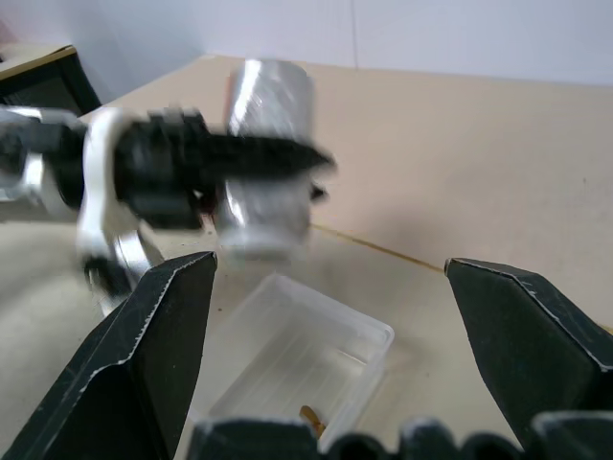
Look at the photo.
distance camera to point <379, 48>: 24.8 inches.
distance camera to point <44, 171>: 7.5 inches.
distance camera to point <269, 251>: 7.7 inches.
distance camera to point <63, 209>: 8.1 inches.
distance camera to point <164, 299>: 2.7 inches.
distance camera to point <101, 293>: 7.0 inches.
